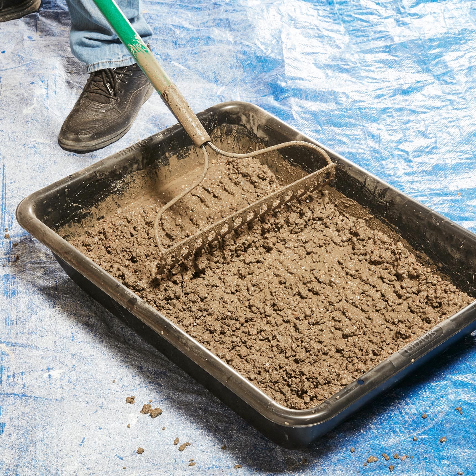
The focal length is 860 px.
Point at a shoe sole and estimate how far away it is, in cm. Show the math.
Location: (106, 142)
Endpoints: (71, 151), (154, 89)
Span in the image = √((154 − 71)² + (151 − 89)²) = 104 px
Physical span ≈ 22.1 cm
Depth = focal length × physical span / span in the image = 860 × 22.1 / 104 = 182.8 cm
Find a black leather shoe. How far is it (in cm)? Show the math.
Location: (106, 109)
Endpoints: (66, 149), (141, 71)
Span in the image = √((141 − 66)² + (149 − 71)²) = 108 px
Physical span ≈ 23.4 cm
Depth = focal length × physical span / span in the image = 860 × 23.4 / 108 = 186.3 cm
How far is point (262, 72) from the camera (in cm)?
198.7
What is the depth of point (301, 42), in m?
2.028
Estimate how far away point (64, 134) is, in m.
1.832
